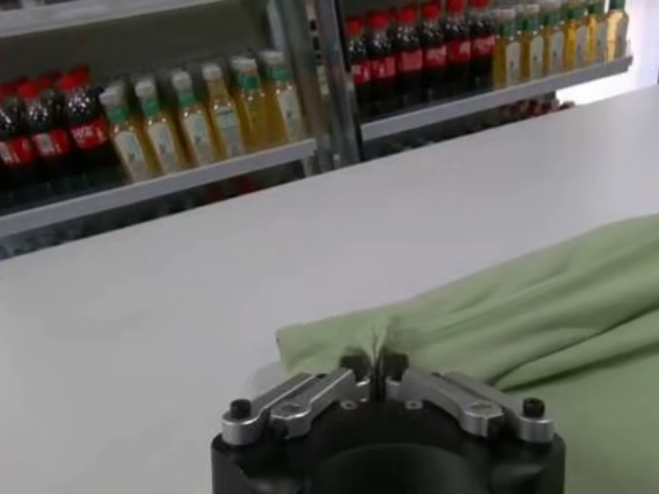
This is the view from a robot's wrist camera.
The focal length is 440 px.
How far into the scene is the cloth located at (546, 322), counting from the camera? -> Approximately 244 mm
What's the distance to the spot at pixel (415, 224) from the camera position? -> Approximately 393 mm
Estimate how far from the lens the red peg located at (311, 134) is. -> Not in this picture
